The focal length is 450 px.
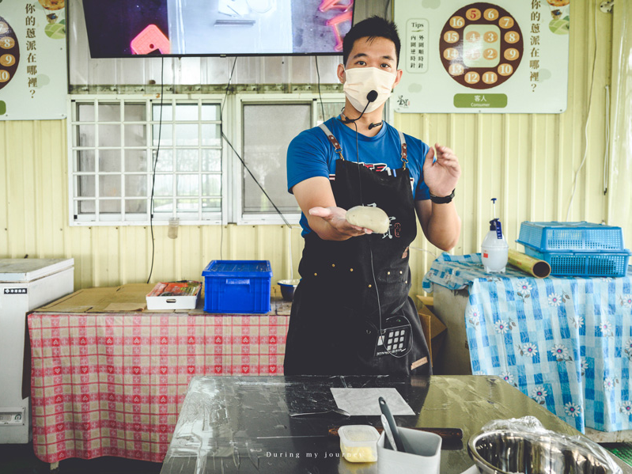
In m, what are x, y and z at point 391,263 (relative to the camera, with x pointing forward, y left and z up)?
(1.62, -0.27, -0.09)

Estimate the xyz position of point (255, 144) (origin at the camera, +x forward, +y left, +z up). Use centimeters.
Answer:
(330, 44, 68)

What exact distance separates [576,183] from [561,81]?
748mm

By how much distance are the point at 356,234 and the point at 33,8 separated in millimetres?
3213

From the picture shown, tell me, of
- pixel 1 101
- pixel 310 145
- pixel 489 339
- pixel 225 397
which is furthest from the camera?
pixel 1 101

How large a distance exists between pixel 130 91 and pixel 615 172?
3581 millimetres

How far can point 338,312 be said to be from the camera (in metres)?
1.58

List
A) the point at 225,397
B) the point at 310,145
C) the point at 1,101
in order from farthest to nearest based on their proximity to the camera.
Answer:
the point at 1,101 → the point at 310,145 → the point at 225,397

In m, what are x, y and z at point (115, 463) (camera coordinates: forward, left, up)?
(2.68, 1.19, -1.34)

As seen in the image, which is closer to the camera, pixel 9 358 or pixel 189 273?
pixel 9 358

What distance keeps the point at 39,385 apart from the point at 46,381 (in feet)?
0.13

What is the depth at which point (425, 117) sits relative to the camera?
10.9 ft

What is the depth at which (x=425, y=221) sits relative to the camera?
5.79ft

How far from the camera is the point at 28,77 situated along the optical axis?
3207 mm

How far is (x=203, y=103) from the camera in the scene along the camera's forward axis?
129 inches

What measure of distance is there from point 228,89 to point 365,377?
2.49 meters

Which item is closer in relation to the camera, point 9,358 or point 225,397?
point 225,397

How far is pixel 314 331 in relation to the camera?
162 centimetres

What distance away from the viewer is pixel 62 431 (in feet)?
8.52

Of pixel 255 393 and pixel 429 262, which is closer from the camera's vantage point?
pixel 255 393

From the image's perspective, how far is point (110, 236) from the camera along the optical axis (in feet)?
10.8

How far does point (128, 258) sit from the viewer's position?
10.9 feet

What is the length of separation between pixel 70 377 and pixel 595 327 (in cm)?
300
